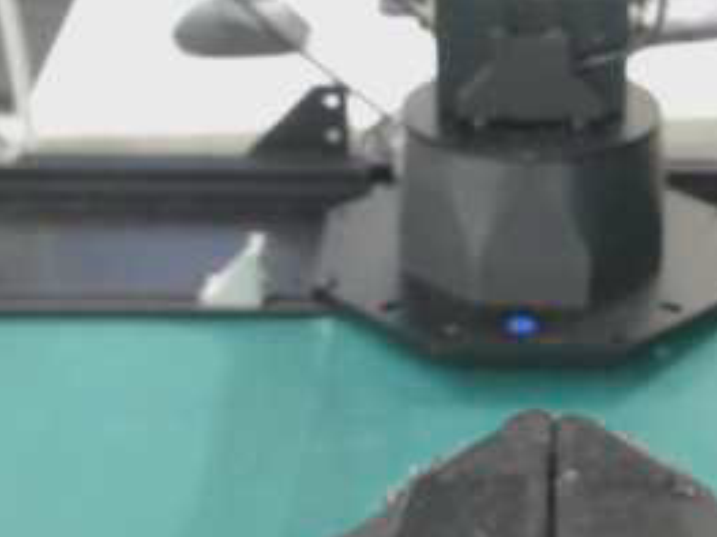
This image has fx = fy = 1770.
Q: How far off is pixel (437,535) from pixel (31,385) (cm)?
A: The distance is about 68.1 cm.
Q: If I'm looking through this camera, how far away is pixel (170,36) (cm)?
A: I'd estimate 124.7 cm.
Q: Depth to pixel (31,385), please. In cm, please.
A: Roughly 78.3 cm.
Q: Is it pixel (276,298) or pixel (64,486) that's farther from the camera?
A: That's pixel (276,298).
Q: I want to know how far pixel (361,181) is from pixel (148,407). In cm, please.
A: Straight line: 23.5 cm.
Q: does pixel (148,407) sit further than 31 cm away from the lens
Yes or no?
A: Yes
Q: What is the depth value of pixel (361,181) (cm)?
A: The camera is 95.2 cm from pixel (361,181).
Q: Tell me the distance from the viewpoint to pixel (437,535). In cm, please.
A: Around 11.8 cm.
